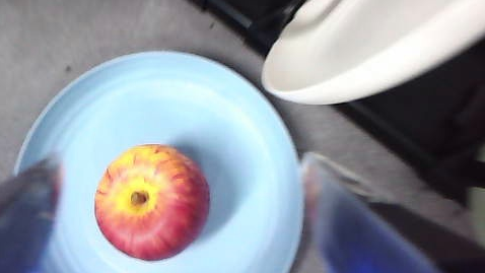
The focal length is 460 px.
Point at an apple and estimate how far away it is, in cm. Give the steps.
Pixel: (151, 202)
Edge pixels: (110, 242), (192, 160)
Apparent size = sqrt((192 - 110)^2 + (242 - 160)^2) = 116 px
Physical size: about 6.6 cm
Distance from the camera = focal length * physical size / apparent size = 460 * 6.6 / 116 = 26.2 cm
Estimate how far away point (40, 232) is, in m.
0.099
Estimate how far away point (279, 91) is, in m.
0.247
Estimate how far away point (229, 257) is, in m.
0.311
